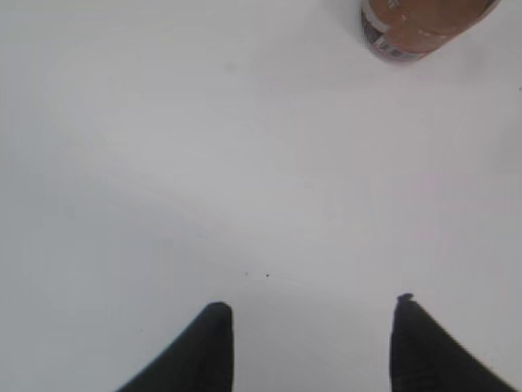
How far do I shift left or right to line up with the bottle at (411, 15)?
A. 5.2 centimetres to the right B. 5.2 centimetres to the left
A
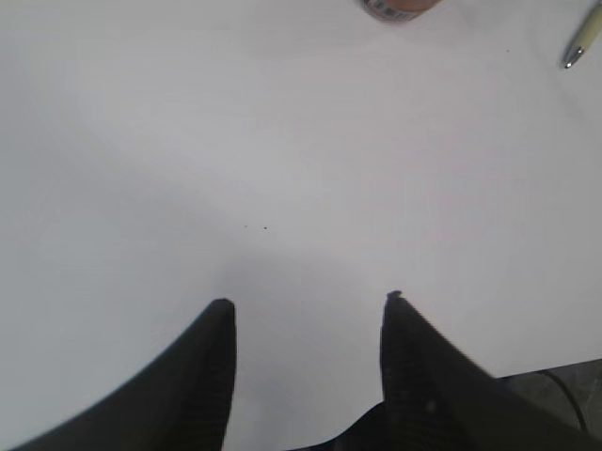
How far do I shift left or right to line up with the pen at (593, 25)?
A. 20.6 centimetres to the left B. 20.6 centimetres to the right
B
